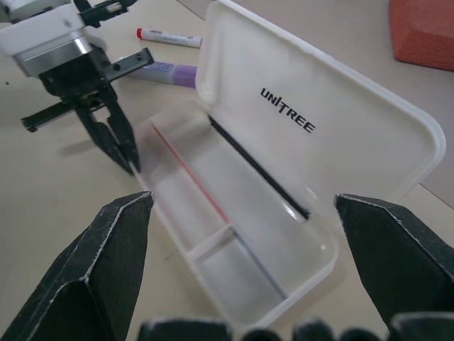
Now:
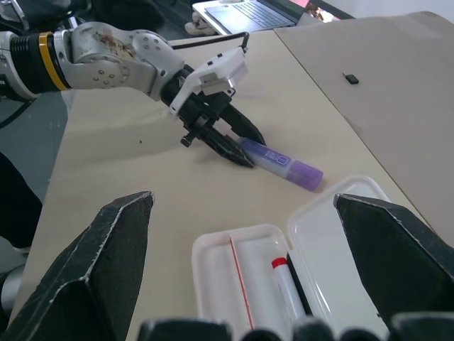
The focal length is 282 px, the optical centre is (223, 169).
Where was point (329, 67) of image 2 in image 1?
out of view
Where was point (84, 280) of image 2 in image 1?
on the gripper
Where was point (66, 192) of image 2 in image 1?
out of view
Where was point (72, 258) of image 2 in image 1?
on the gripper
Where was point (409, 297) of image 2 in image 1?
on the gripper
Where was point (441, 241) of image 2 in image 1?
on the gripper
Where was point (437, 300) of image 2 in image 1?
on the gripper
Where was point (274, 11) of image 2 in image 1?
out of view
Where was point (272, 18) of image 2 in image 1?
out of view
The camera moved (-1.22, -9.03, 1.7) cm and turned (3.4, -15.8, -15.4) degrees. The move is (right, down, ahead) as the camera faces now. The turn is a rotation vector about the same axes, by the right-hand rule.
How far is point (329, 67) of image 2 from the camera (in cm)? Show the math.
In image 1: out of view, so can't triangulate
Depth ~ 48.6 cm
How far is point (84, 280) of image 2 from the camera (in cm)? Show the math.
In image 1: it moves with the camera, so can't triangulate
Depth ~ 5.6 cm
